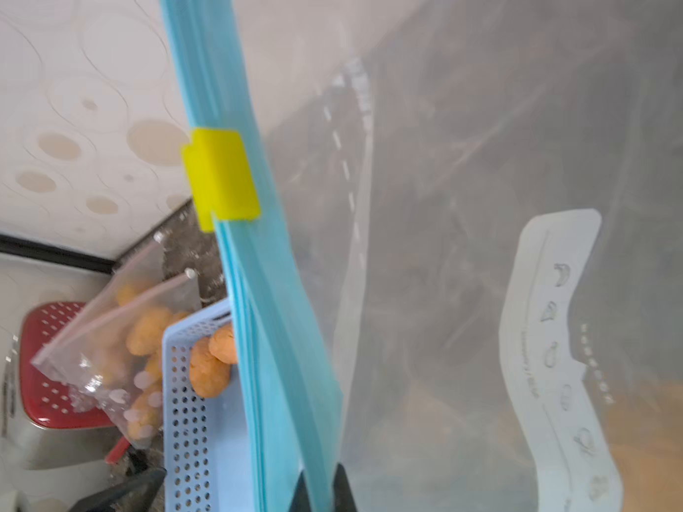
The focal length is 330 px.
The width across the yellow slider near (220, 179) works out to 1.3cm.
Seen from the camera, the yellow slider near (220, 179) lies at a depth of 6.9cm.
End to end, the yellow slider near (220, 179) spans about 1.9cm.
